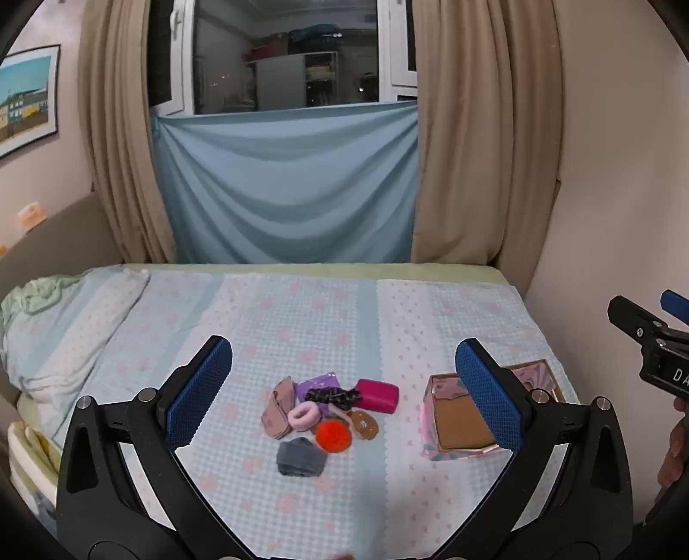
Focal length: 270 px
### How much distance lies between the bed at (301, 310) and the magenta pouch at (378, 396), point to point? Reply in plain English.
Around 14.8 inches.

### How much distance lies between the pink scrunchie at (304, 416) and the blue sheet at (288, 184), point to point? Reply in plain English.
Around 35.5 inches.

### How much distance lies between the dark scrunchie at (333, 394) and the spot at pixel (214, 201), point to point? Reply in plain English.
Around 40.3 inches.

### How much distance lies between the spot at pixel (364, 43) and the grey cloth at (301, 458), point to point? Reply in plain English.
Around 52.5 inches.

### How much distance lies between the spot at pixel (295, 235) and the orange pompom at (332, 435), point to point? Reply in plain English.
Around 35.9 inches.

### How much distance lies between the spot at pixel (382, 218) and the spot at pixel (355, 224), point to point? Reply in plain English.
Around 4.9 inches.

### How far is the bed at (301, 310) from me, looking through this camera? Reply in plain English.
Depth: 31.8 inches.

